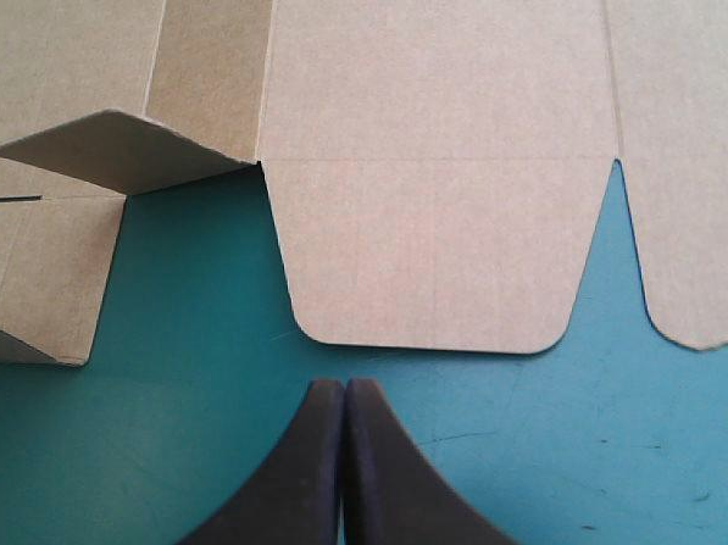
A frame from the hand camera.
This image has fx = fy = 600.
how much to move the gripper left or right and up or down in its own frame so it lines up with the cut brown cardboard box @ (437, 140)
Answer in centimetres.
right 5.2 cm and up 2.1 cm
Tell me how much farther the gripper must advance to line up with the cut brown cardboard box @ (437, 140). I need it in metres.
0.224 m
